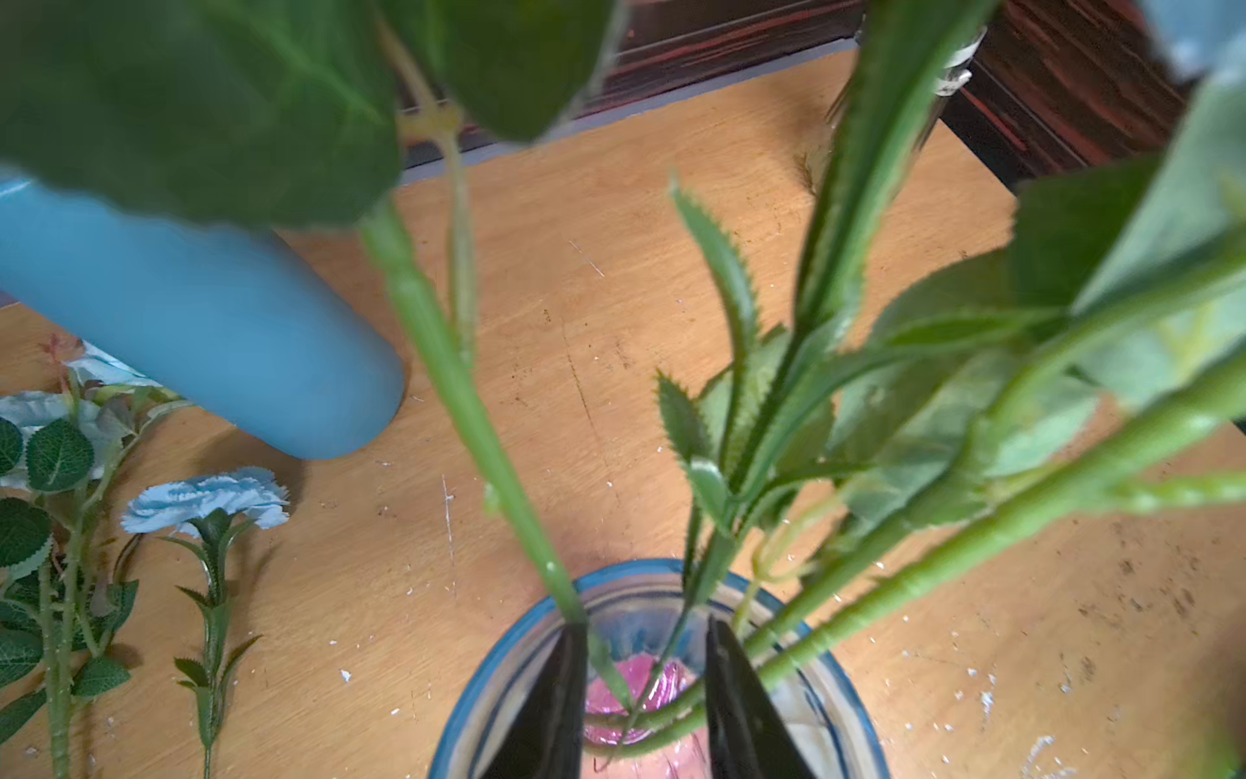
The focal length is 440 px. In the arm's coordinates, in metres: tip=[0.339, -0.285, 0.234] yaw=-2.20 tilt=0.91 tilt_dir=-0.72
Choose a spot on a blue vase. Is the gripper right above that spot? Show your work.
Blue vase: pixel (205, 306)
Where the gripper would land: (600, 620)
Error right in the picture ≈ -0.179 m
Error up in the picture ≈ 0.116 m
Picture right, in the arm's axes = (cos(yaw), sin(yaw)) = (cos(-2.20), sin(-2.20)) = (-0.589, -0.808)
Picture up, in the arm's axes = (-sin(yaw), cos(yaw)) = (0.808, -0.589)
Move = error right · picture right + error up · picture up = -0.179 · (-0.589, -0.808) + 0.116 · (0.808, -0.589) = (0.199, 0.076) m
Target = tip + move = (0.339, -0.285) + (0.199, 0.076) = (0.538, -0.209) m
Distance to move = √(0.199² + 0.076²) = 0.213 m
Lined up (within 0.02 m)? 0.213 ≥ 0.02, so no
